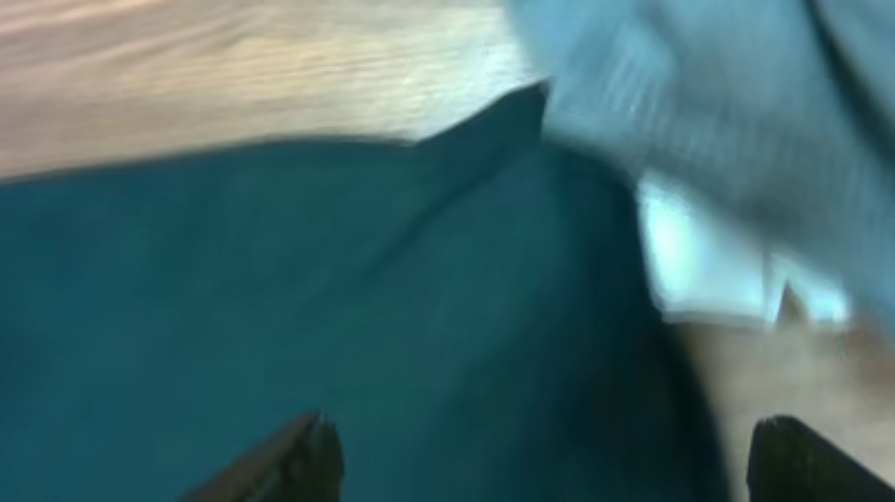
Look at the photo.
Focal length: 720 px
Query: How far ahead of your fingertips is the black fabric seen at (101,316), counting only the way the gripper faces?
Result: 11.7 centimetres.
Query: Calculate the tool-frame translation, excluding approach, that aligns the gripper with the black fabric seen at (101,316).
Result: 14.1 centimetres to the left; 6.1 centimetres down.
